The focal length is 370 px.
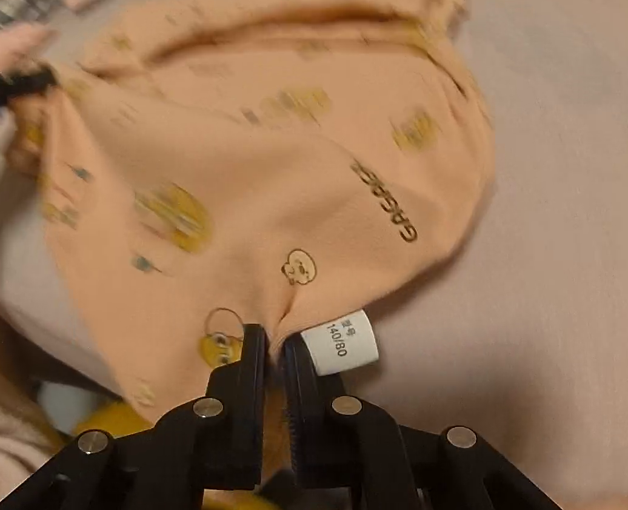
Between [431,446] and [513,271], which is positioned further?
[513,271]

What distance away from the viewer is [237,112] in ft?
0.65

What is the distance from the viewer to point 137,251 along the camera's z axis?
0.495 ft

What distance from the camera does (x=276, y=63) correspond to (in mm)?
217

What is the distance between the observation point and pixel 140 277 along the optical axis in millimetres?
147

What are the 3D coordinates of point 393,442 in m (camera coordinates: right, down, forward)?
(0.017, 0.038, 0.068)

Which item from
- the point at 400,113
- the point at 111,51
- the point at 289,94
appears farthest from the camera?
the point at 111,51

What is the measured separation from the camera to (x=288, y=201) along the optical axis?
5.44 inches

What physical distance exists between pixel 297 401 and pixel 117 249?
115 mm

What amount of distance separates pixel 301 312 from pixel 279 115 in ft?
0.38

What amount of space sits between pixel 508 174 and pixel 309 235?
9.1 cm

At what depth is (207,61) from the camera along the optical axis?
24.1cm

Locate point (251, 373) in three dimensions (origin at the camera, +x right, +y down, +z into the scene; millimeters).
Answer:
(-16, 31, 93)

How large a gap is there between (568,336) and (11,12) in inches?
43.58

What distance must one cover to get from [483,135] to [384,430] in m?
0.14

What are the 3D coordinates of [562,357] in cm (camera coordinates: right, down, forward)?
(8.7, 3.6, 10.6)

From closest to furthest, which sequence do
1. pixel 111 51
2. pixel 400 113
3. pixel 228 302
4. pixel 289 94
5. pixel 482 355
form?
pixel 482 355
pixel 228 302
pixel 400 113
pixel 289 94
pixel 111 51

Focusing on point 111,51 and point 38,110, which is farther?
point 111,51

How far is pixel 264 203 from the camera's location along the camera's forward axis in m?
0.14

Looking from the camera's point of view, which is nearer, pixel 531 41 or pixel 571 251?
pixel 571 251

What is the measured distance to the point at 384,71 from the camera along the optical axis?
0.19 m

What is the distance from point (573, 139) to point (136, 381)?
0.23m

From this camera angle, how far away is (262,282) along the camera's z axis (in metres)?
0.13
